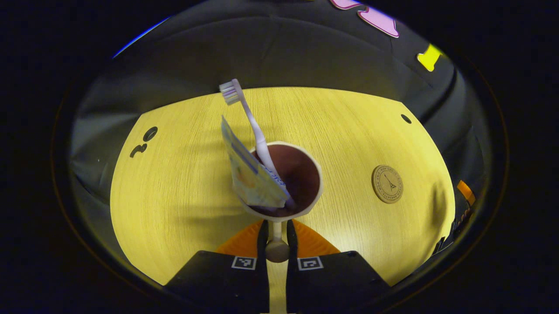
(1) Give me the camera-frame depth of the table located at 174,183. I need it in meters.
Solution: 0.192 m
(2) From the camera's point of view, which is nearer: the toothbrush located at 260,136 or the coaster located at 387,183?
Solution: the toothbrush
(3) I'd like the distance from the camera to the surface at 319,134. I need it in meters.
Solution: 0.262 m
